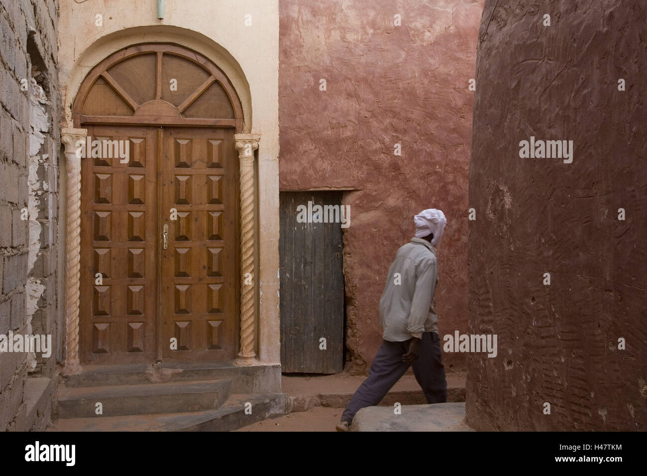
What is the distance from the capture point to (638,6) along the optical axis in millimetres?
1904

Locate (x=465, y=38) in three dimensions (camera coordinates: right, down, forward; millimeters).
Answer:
(1577, -2213, 6867)

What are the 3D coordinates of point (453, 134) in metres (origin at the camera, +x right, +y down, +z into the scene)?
(1.43, -1.14, 6.82)

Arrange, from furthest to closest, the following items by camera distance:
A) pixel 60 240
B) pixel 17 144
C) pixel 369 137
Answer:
pixel 369 137
pixel 60 240
pixel 17 144

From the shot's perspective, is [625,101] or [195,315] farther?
[195,315]

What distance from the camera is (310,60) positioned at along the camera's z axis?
6.54 meters

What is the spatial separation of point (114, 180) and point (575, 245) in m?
4.63

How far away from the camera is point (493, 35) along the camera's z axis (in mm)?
2998

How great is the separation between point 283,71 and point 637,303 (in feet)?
17.1

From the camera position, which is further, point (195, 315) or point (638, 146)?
point (195, 315)

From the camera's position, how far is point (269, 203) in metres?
5.94

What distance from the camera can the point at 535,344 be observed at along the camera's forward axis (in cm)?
254

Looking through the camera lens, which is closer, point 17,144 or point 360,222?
point 17,144

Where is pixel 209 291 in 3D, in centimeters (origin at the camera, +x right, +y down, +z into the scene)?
(-111, 52, 602)

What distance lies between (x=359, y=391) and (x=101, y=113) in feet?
11.5

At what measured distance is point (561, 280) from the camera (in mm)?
2330

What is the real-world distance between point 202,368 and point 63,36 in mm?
3257

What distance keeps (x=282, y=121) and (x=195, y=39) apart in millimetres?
1194

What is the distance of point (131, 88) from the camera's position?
5.87m

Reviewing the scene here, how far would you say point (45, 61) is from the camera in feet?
15.3

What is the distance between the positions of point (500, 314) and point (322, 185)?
390cm

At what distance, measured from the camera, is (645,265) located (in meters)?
1.85

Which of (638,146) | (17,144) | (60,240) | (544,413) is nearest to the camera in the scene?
(638,146)
